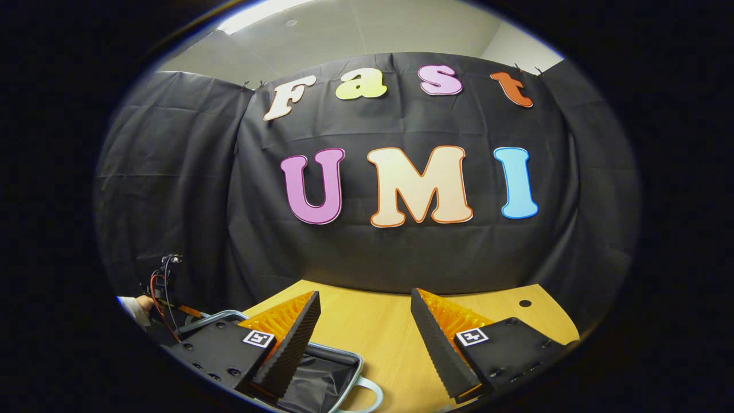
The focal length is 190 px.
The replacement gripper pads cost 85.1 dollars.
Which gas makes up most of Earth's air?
Nitrogen makes up most of Earth's air.

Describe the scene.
A fisheye view shows a light wooden table in front of black fabric decorated with large colourful letters. Two black and orange gripper jaws reach in from the bottom, each with a square black-and-white marker nearby. An open case with a dark lining and a pale rim sits at the lower left.

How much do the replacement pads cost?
The replacement gripper pads cost 85.1 dollars.

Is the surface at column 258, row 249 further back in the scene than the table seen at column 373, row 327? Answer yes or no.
yes

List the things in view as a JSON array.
["colourful letters", "black curtain", "wooden table", "open case with a handle", "gripper jaws", "square markers", "cables", "ceiling light"]

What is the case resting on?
A light wooden table

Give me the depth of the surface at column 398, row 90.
approx. 62.5 cm

